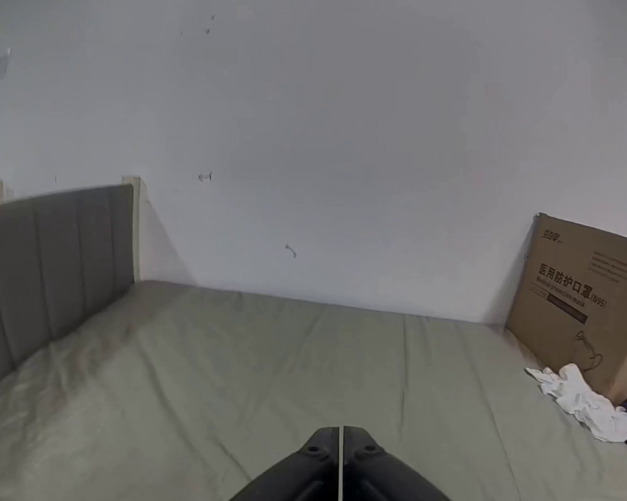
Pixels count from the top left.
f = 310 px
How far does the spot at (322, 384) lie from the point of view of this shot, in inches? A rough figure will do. 25 in
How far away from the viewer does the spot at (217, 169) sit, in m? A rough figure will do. 1.06 m
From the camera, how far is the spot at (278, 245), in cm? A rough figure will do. 111 cm
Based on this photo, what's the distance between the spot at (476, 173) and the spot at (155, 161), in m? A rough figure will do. 1.16 m
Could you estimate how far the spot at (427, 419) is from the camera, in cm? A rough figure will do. 54 cm
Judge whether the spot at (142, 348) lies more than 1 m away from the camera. No
